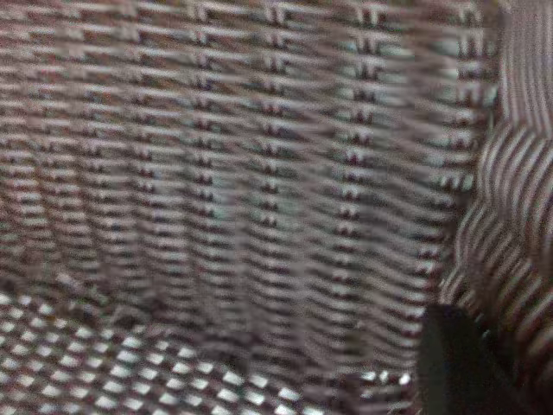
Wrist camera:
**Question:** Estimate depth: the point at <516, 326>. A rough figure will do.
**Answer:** 0.12m

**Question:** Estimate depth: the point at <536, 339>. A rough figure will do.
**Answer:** 0.11m

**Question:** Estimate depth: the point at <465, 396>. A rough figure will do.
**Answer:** 0.09m

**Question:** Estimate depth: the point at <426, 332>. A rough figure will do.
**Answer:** 0.12m

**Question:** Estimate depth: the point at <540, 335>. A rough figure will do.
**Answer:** 0.11m

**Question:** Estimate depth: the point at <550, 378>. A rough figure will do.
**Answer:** 0.11m

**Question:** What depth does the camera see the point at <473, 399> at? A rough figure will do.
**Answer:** 0.09m

